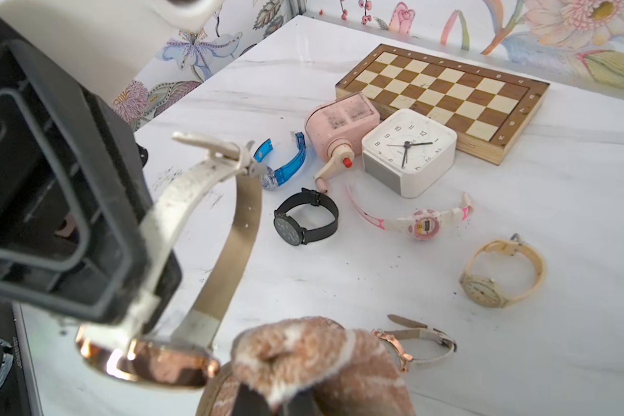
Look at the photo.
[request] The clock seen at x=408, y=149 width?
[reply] 9.4 centimetres
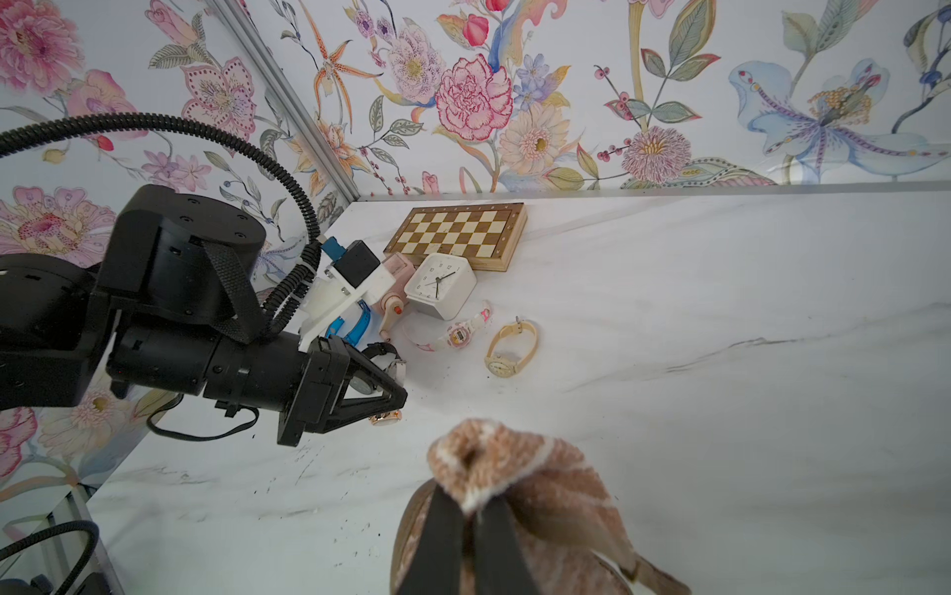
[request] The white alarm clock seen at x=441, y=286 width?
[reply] 9.3 centimetres
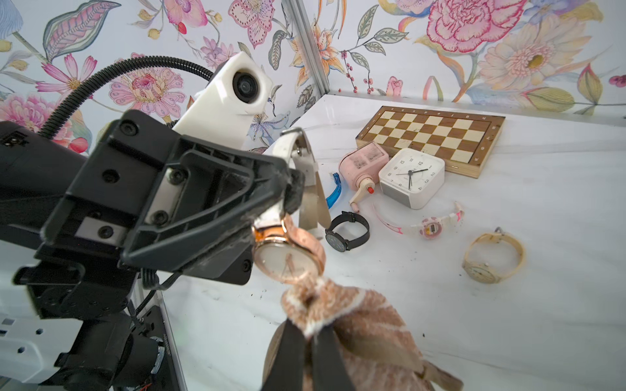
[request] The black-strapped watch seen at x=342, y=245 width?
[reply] 7.6 centimetres
